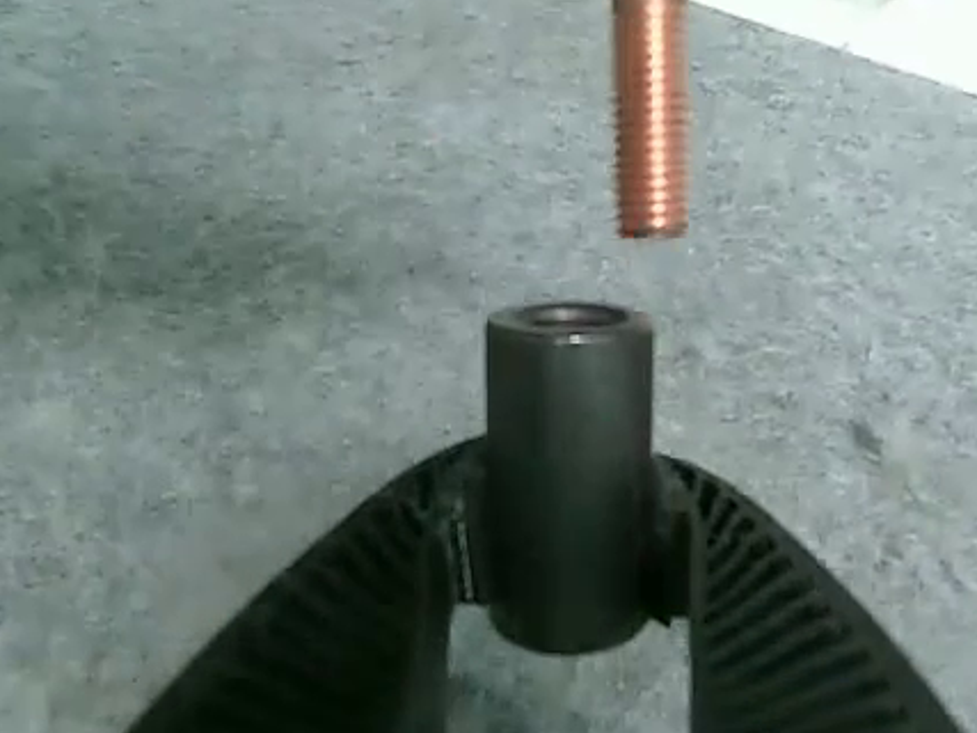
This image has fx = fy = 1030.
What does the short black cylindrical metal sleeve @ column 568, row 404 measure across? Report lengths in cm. 1.9 cm
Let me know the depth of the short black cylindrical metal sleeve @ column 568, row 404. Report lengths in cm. 11.0 cm
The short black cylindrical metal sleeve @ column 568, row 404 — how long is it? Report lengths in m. 0.039 m
